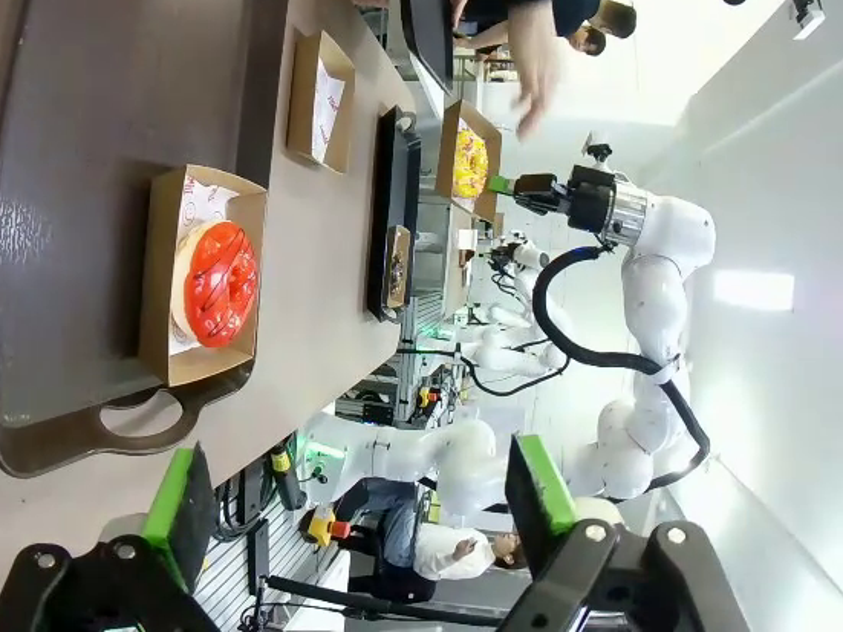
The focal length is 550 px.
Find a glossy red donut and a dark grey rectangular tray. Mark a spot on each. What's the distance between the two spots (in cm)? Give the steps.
Glossy red donut: pixel (224, 279), depth ~ 39.5 cm
Dark grey rectangular tray: pixel (146, 69), depth ~ 33.6 cm
Offset across the image ~ 14.7 cm
Depth offset = 39.5 - 33.6 = 5.9 cm
Distance = sqrt(offset across the image**2 + depth offset**2) = sqrt(14.7**2 + 5.9**2) = 15.8 cm
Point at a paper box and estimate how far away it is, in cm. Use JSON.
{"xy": [315, 51], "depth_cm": 56.9}
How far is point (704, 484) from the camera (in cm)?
278.9
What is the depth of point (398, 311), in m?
1.087
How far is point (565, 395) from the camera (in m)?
4.313
